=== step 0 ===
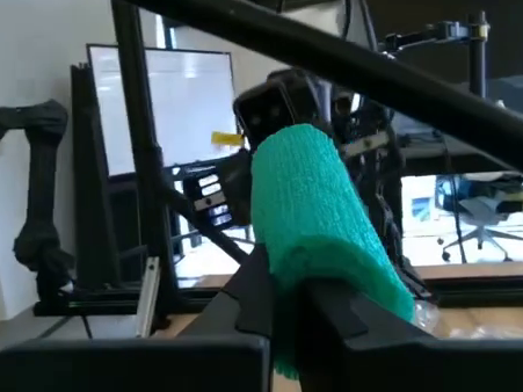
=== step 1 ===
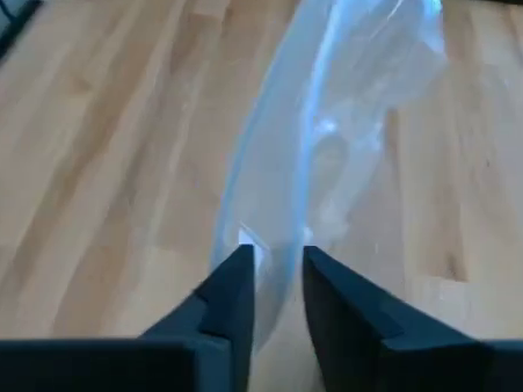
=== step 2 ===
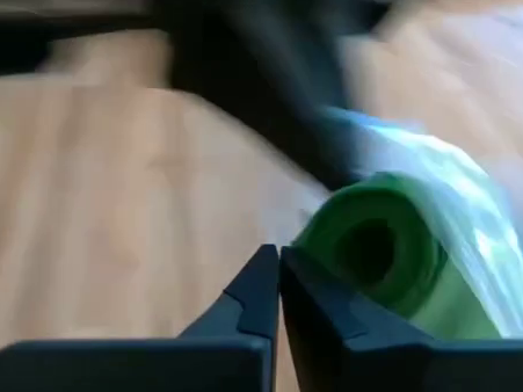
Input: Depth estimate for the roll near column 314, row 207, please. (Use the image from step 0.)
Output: 0.10 m
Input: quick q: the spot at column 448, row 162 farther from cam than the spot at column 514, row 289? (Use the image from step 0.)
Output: yep
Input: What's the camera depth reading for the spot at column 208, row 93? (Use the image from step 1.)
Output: 0.33 m
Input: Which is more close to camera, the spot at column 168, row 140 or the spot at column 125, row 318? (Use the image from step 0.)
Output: the spot at column 125, row 318
